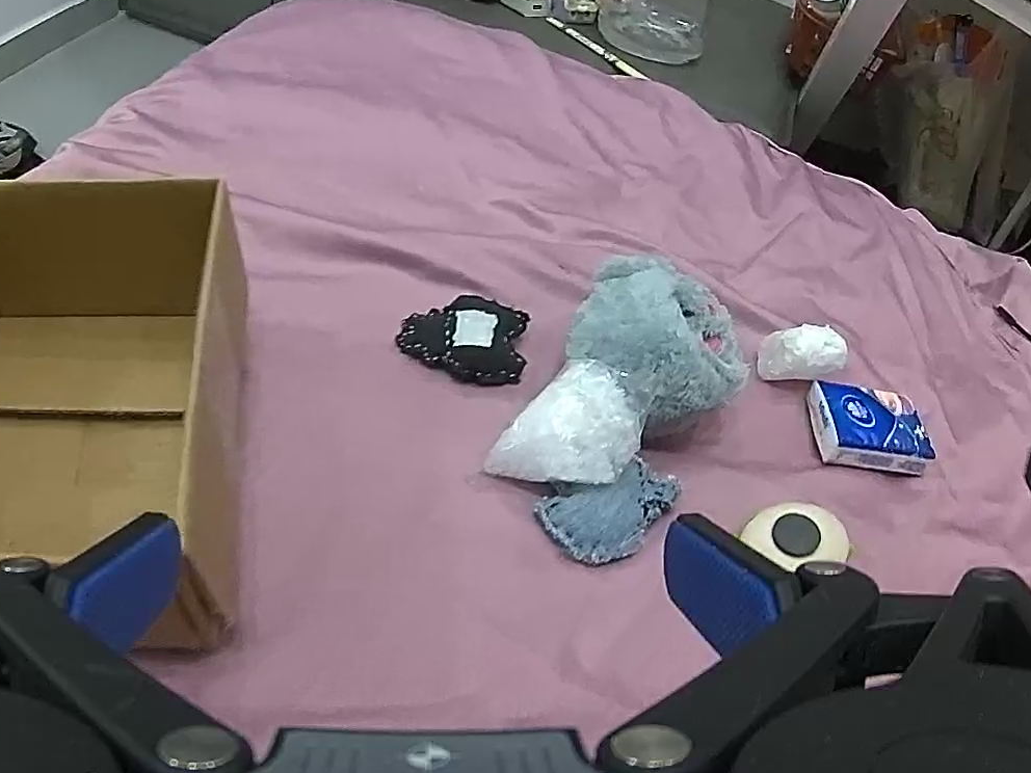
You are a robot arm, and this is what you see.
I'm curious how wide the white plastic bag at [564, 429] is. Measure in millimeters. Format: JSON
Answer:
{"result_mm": 59}
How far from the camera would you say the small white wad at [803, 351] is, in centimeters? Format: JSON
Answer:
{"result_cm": 39.2}
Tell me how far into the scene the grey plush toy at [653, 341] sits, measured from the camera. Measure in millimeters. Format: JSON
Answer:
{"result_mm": 347}
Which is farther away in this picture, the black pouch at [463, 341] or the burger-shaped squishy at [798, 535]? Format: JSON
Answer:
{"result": "black pouch"}
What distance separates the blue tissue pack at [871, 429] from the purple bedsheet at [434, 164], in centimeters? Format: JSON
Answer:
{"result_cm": 32.7}
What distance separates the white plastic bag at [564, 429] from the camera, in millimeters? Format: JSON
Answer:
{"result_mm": 337}
